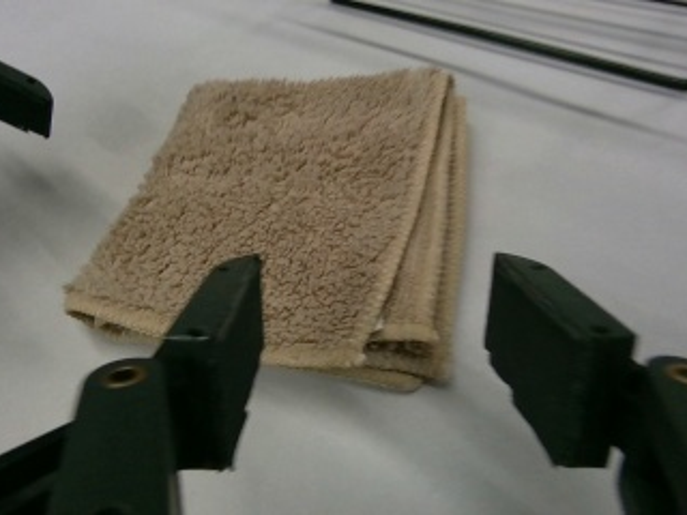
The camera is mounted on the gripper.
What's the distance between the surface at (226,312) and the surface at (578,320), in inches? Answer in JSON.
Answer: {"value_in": 2.2}
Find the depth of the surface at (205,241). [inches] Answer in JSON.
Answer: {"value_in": 6.5}
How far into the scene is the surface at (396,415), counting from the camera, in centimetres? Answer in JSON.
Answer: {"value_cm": 13.4}
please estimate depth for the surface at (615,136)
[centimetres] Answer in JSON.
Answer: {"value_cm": 17.6}
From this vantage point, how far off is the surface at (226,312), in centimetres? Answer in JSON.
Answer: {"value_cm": 7.6}
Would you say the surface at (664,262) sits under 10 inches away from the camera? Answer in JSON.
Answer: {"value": true}
